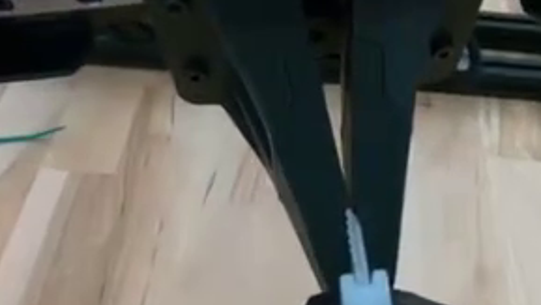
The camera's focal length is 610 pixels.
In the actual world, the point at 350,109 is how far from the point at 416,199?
24.9 centimetres
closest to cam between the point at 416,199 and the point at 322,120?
the point at 322,120
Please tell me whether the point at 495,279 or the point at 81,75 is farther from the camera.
the point at 81,75
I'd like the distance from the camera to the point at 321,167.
11.1 centimetres
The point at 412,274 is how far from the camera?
31.4 centimetres
